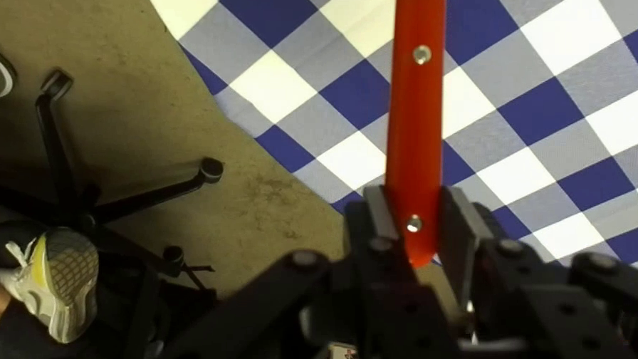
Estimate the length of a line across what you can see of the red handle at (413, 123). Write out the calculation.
True size ≈ 1.6 cm
Edge pixels: (389, 123), (441, 124)
Apparent size = sqrt((441 - 389)^2 + (124 - 123)^2) = 52 px
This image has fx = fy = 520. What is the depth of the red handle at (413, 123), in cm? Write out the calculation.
Depth = focal length * true size / apparent size = 520 * 1.6 / 52 = 16.0 cm
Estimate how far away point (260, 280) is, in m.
0.112
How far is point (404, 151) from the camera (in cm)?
16.2
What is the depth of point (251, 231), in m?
1.635
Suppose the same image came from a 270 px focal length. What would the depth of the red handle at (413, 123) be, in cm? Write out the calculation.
Depth = focal length * true size / apparent size = 270 * 1.6 / 52 = 8.3 cm
